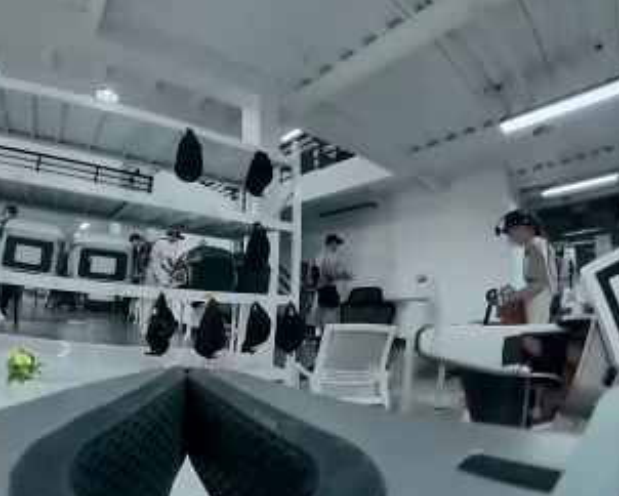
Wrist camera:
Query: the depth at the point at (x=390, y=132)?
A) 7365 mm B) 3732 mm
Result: B
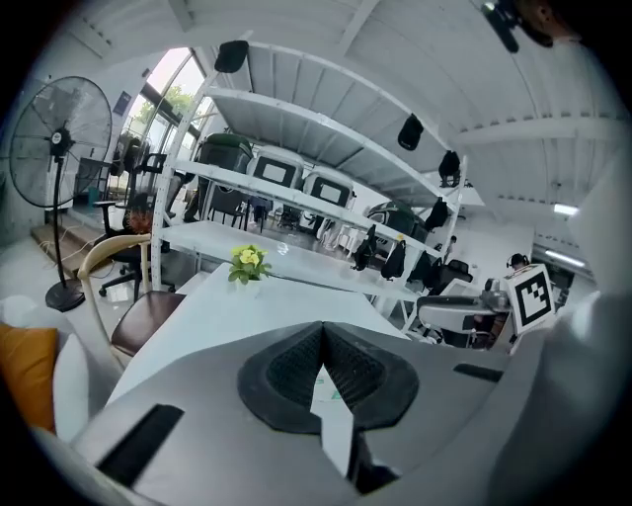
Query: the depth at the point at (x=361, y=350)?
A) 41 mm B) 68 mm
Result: B
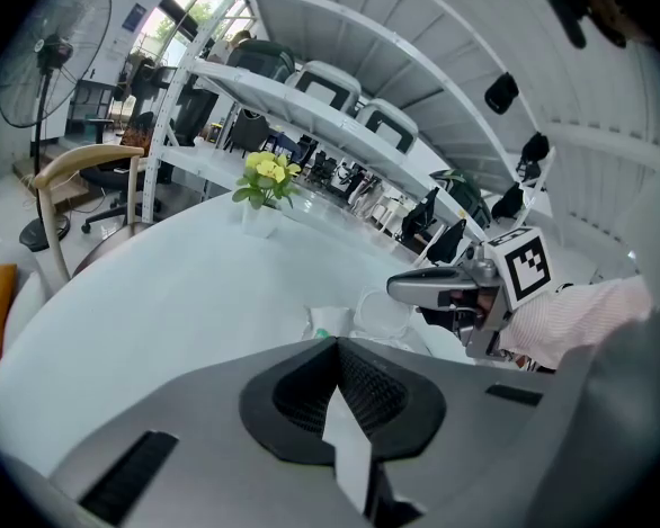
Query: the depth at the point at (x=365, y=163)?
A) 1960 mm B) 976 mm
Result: B
